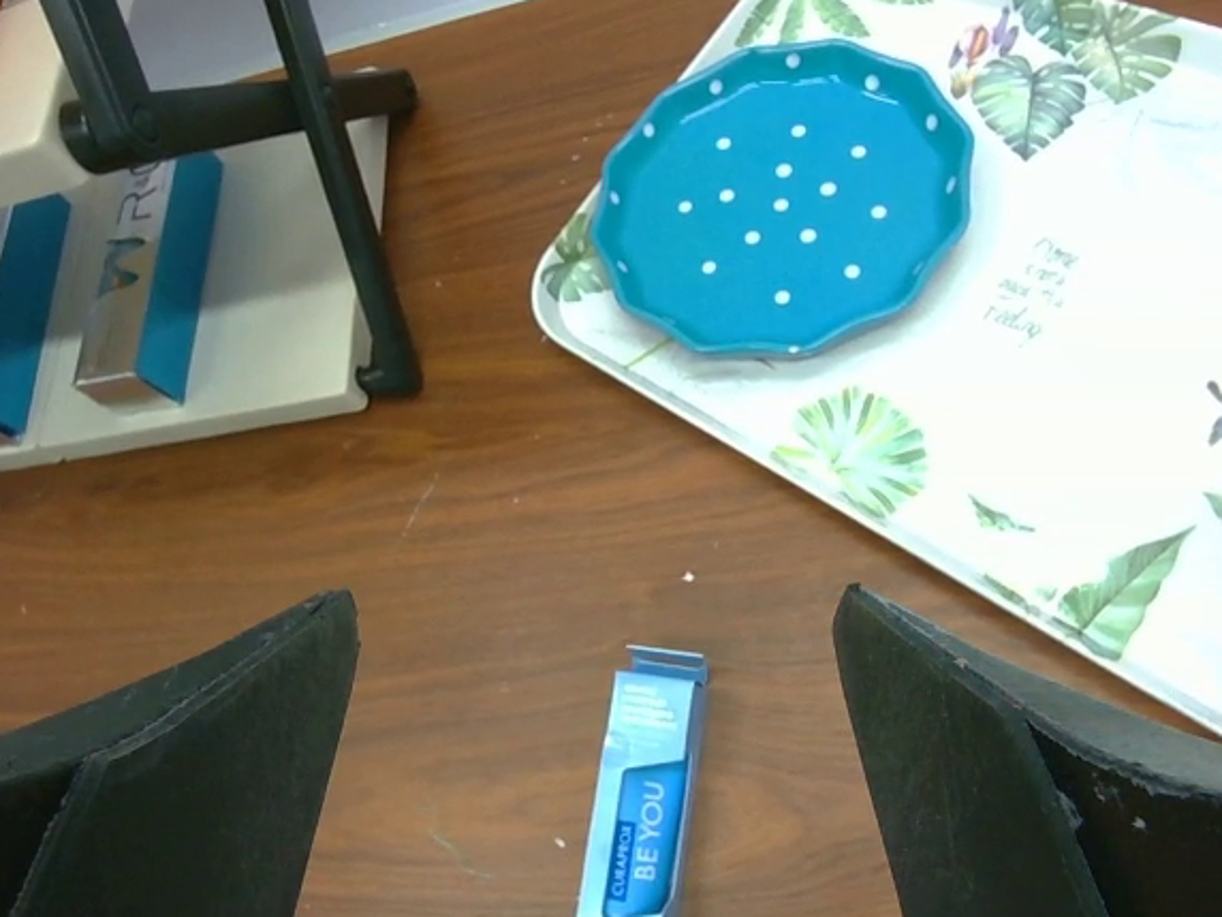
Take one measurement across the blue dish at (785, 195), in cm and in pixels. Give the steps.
Real size ≈ 19.0 cm
Opposite edges: (601, 197), (968, 197)
Apparent size = 968 - 601 = 367 px
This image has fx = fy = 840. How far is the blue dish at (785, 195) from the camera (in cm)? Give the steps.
Distance = focal length * real size / apparent size = 840 * 19.0 / 367 = 43.5 cm
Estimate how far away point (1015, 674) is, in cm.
10.1
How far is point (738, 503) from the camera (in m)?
0.421
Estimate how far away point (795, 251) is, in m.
0.436
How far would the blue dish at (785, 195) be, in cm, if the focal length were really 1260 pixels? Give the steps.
Distance = focal length * real size / apparent size = 1260 * 19.0 / 367 = 65.2 cm
